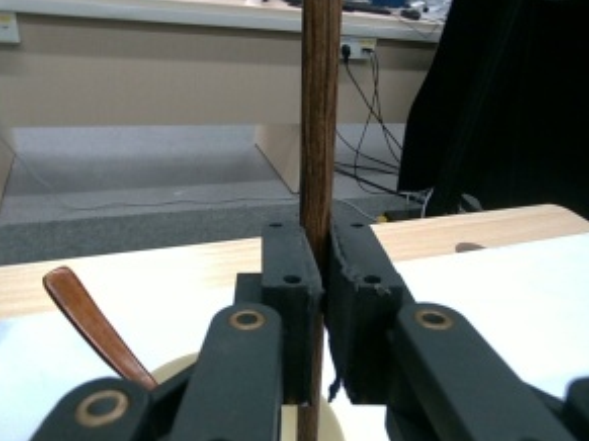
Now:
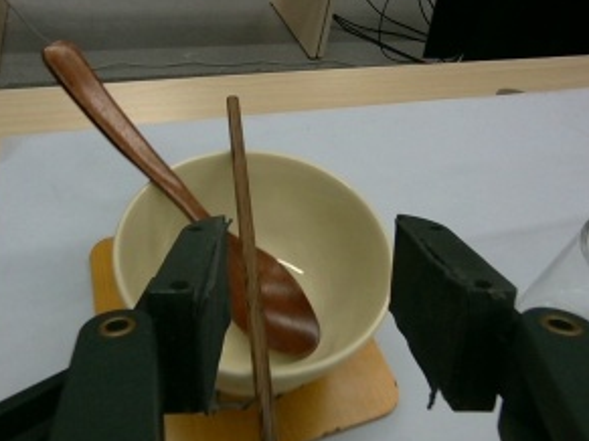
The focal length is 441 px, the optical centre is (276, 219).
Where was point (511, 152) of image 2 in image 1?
[470, 312]
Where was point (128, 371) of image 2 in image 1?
on the gripper
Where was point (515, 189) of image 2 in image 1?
hidden
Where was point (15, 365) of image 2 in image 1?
out of view
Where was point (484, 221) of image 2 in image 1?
hidden
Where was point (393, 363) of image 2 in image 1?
out of view
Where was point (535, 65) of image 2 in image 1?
[488, 218]
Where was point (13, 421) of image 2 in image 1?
on the gripper
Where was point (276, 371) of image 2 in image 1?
out of view
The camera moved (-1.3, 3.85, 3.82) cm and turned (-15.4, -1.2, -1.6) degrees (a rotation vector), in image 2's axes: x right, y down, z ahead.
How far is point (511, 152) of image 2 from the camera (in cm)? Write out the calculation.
Same point in image 1: (470, 312)
Lens distortion: small
Corrected for the turn = (470, 312) rotated by (15.4, 1.2, 1.6) degrees = (476, 198)
Disparity in y = 198 - 152 = 46 px
Pixels from centre = 198 - 219 = -21 px
Depth = (focal length * move down - pixels from centre * move ahead) / disparity = (441 * 3.85 - (-21) * 3.82) / 46 = (1697.85 - (-80.22)) / 46 = 1778.07 / 46 = 38.7 cm
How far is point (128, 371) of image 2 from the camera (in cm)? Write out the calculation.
Same point in image 1: it moves with the camera, so can't triangulate
Depth by eye ~ 5.9 cm
